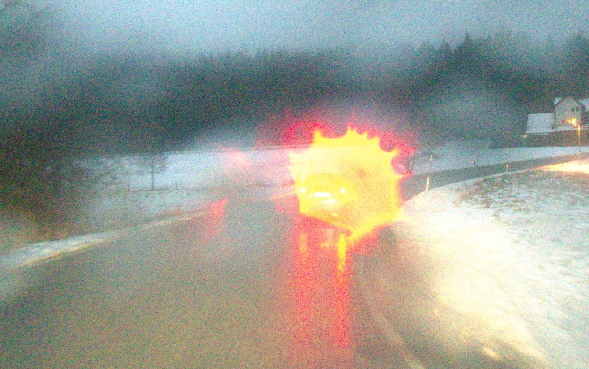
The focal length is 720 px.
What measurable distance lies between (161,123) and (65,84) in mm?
3227

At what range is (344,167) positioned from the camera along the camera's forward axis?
22.6 meters

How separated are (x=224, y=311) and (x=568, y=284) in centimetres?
529

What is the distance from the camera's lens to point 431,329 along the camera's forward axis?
7.62 m

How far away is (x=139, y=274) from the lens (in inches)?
432

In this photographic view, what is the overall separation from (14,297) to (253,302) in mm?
2981

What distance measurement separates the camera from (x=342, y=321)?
7.85 metres

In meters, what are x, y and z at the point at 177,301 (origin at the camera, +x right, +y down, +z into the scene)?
(-1.41, 1.34, 8.73)

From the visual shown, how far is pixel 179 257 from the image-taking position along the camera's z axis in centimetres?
1318

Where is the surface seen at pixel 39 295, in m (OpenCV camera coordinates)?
(-3.17, 1.31, 8.97)

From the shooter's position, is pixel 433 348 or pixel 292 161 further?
pixel 292 161

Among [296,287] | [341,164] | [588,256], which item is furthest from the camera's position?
[341,164]

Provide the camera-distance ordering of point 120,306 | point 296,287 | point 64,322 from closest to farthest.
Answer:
point 64,322, point 120,306, point 296,287

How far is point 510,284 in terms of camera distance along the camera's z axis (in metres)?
11.0

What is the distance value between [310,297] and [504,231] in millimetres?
10570

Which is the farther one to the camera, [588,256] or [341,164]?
[341,164]

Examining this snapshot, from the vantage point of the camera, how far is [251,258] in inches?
520

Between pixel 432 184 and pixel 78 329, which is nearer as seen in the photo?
pixel 78 329

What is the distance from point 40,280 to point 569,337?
7.22m

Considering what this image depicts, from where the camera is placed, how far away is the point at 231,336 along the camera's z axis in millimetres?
6873

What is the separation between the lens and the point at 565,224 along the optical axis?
1897cm

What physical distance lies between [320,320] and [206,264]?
190 inches

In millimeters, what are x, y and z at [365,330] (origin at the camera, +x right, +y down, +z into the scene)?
(734, 1445, 7525)
